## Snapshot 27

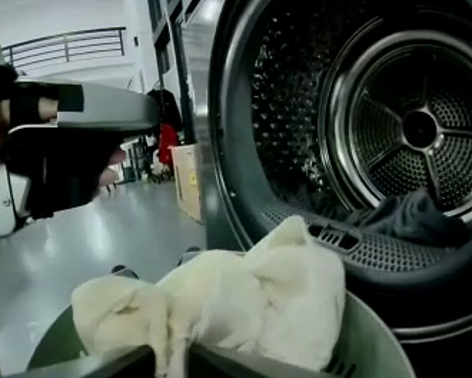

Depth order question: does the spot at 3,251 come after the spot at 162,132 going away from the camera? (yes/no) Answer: No.
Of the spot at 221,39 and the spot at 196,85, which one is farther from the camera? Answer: The spot at 196,85.
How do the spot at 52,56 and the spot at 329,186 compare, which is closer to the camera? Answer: The spot at 329,186.
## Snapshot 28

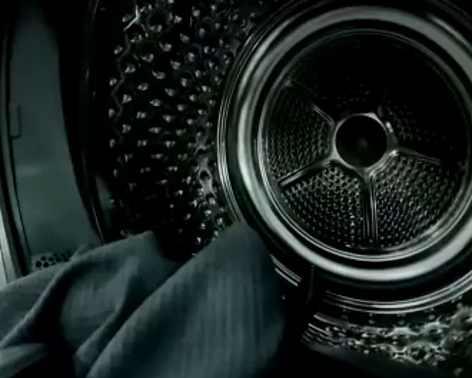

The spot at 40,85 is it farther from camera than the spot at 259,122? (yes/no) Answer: No.
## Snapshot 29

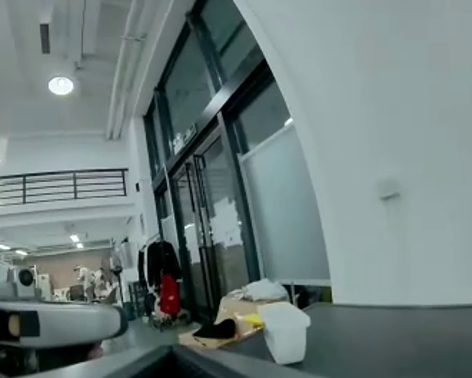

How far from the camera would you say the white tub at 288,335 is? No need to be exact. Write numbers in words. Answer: Thirty-five centimetres.
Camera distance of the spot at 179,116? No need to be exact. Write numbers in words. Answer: Three hundred ninety-one centimetres.
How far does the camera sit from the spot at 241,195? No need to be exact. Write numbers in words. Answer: Two hundred twenty-five centimetres.
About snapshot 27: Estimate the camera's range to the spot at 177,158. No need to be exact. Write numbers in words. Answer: One hundred fifty centimetres.
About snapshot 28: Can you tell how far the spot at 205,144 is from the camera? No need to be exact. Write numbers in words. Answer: Forty-eight centimetres.
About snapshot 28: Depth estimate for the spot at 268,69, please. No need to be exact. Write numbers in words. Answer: Forty-six centimetres.
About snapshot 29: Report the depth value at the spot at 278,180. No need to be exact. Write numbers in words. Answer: One hundred ninety-six centimetres.
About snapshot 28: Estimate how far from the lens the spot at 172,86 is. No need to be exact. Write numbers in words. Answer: Thirty-nine centimetres.
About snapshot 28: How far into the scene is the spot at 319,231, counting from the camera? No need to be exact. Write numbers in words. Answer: Forty-five centimetres.
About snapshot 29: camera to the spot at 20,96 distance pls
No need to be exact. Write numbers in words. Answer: Three hundred thirty-seven centimetres.
